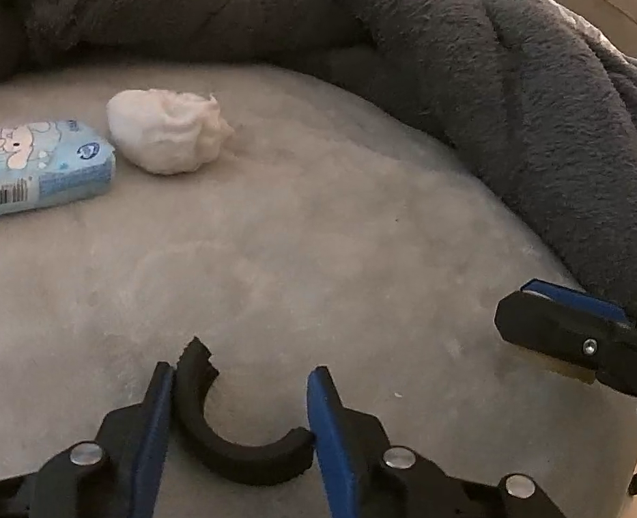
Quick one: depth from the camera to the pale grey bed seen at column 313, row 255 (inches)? 7.1 inches
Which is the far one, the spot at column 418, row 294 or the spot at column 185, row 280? the spot at column 418, row 294
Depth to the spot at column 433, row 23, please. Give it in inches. 10.3 inches
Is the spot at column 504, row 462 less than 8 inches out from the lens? yes
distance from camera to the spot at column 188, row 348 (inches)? 4.7 inches
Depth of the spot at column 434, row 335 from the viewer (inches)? 6.7 inches
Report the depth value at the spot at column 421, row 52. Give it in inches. 10.8 inches
